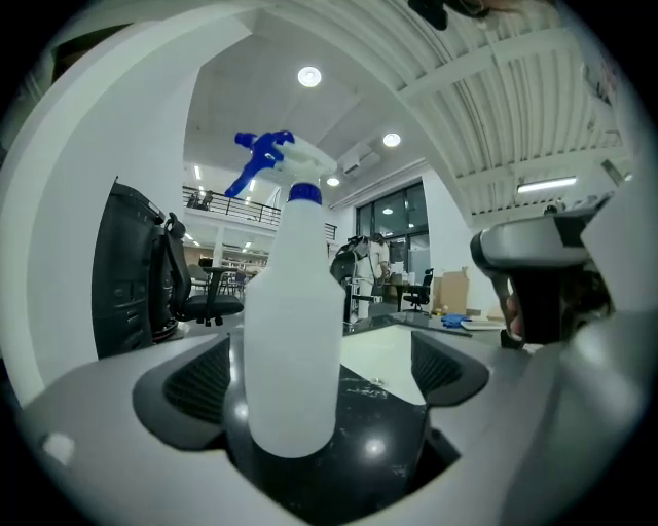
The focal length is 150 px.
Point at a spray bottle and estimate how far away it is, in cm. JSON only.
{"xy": [293, 339], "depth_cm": 9.5}
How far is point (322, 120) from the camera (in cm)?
348.4
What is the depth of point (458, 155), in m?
1.524
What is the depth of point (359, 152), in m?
4.365
